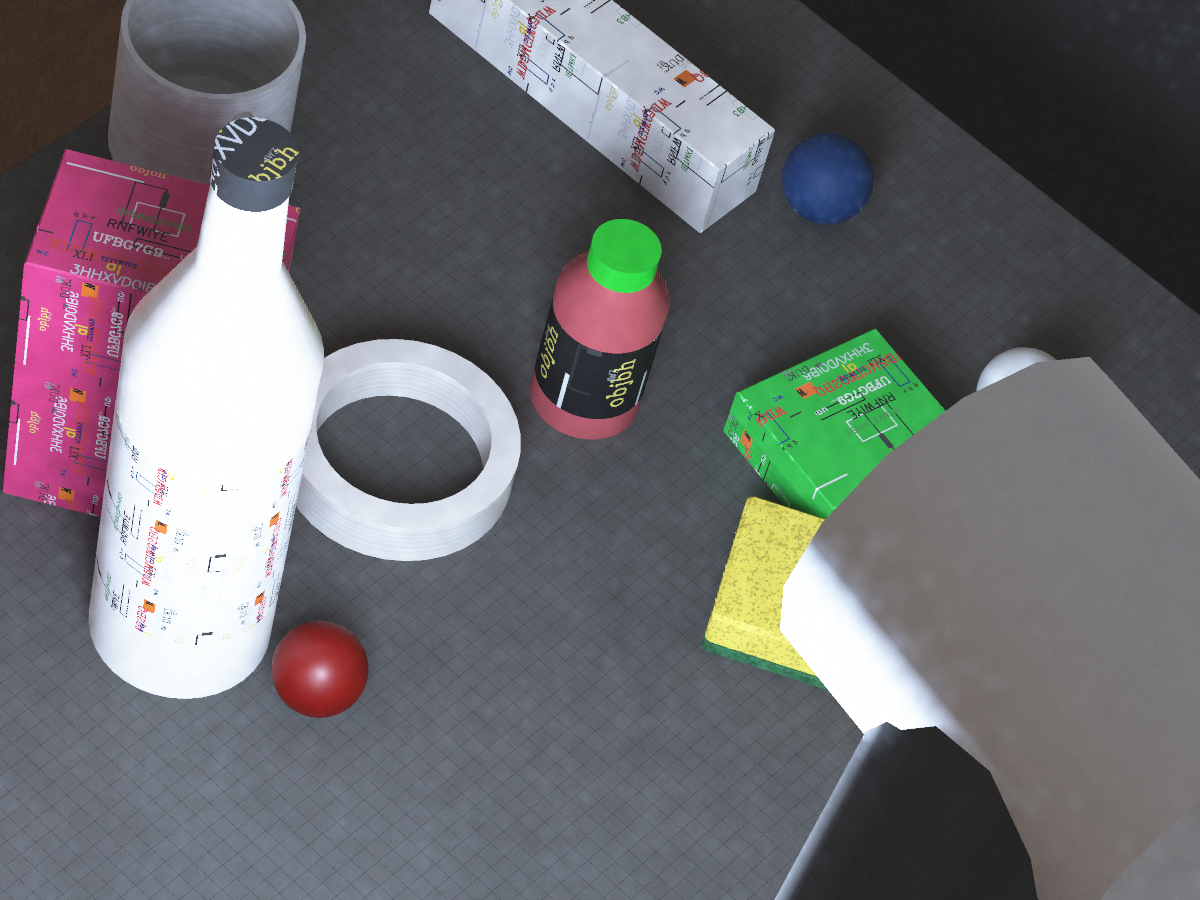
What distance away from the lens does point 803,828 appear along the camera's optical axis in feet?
5.32

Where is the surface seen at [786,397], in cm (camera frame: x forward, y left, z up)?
(171.8, -8.2, 2.3)

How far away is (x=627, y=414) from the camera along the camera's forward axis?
1.72 m

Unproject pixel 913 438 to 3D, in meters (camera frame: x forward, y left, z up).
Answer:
(0.909, -0.073, 0.003)

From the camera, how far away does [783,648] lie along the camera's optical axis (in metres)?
1.65

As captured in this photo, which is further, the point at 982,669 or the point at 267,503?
the point at 267,503

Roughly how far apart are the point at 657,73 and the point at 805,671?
0.31 metres

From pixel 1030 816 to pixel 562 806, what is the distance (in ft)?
2.40

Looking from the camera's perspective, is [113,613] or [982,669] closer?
[982,669]

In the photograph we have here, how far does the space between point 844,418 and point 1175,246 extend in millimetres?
440

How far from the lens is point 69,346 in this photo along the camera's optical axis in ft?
5.13

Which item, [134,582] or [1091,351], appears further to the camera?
[1091,351]

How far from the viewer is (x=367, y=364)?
1696 mm

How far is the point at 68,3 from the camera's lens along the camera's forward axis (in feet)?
7.49

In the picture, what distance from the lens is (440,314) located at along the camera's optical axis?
1751 mm

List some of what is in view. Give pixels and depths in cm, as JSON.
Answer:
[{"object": "ball", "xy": [320, 669], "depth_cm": 158.2}, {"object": "mug", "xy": [205, 63], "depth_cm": 179.9}]

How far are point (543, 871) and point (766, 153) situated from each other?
0.39 metres

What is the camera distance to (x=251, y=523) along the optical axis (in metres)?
1.52
